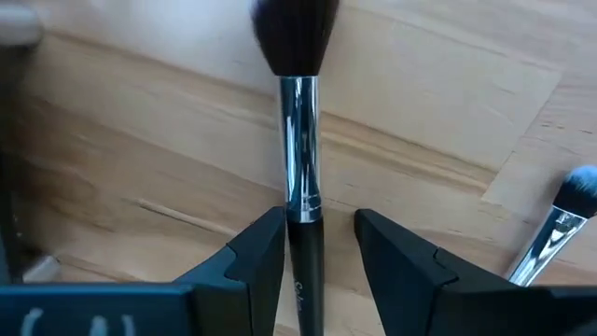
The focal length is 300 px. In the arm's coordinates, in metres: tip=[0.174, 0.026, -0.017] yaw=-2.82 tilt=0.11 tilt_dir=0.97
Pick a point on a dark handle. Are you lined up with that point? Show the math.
Dark handle: at (305, 232)
Where the gripper would land: (328, 224)
Offset right in the image ≈ -0.007 m
Offset up in the image ≈ 0.004 m
Image right, in the arm's axes = (cos(yaw), sin(yaw)) = (cos(-2.82), sin(-2.82)) = (-0.949, -0.316)
Image up, in the arm's axes = (-sin(yaw), cos(yaw)) = (0.316, -0.949)
Move = offset right · image right + offset up · image up = -0.007 · (-0.949, -0.316) + 0.004 · (0.316, -0.949) = (0.008, -0.002) m
Target = tip + move = (0.174, 0.026) + (0.008, -0.002) = (0.182, 0.024) m
Distance to move = √(0.008² + (-0.002)²) = 0.008 m
Lined up (within 0.02 m)? 0.008 < 0.02, so yes
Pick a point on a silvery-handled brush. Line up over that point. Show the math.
Silvery-handled brush: at (573, 210)
Where the gripper would land: (328, 224)
Offset right in the image ≈ 0.072 m
Offset up in the image ≈ 0.015 m
Image right, in the arm's axes = (cos(yaw), sin(yaw)) = (cos(-2.82), sin(-2.82)) = (-0.949, -0.316)
Image up, in the arm's axes = (-sin(yaw), cos(yaw)) = (0.316, -0.949)
Move = offset right · image right + offset up · image up = 0.072 · (-0.949, -0.316) + 0.015 · (0.316, -0.949) = (-0.064, -0.037) m
Target = tip + move = (0.174, 0.026) + (-0.064, -0.037) = (0.110, -0.011) m
Distance to move = √((-0.064)² + (-0.037)²) = 0.074 m
Already lined up (within 0.02 m)? 0.074 ≥ 0.02, so no
